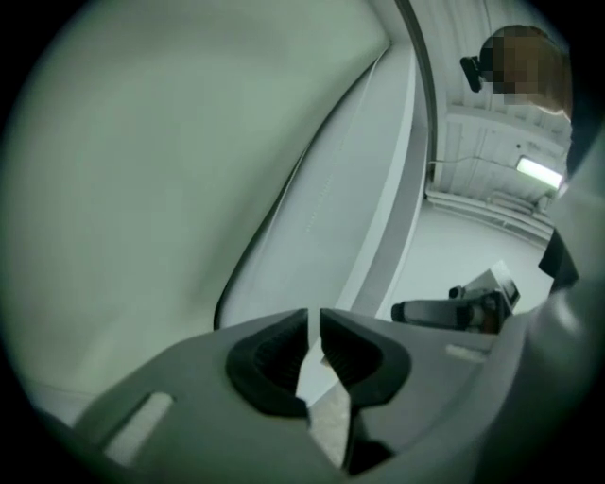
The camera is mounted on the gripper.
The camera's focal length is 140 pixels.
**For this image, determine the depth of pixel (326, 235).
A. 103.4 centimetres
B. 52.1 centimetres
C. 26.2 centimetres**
C. 26.2 centimetres

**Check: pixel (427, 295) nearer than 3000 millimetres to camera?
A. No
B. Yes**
B. Yes

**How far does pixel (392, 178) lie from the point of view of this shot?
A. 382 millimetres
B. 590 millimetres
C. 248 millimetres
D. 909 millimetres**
C. 248 millimetres

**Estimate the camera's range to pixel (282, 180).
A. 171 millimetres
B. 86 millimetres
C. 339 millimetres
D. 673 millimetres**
C. 339 millimetres

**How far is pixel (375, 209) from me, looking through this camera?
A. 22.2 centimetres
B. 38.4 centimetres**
A. 22.2 centimetres

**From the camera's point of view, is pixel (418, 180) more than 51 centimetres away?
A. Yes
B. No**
A. Yes

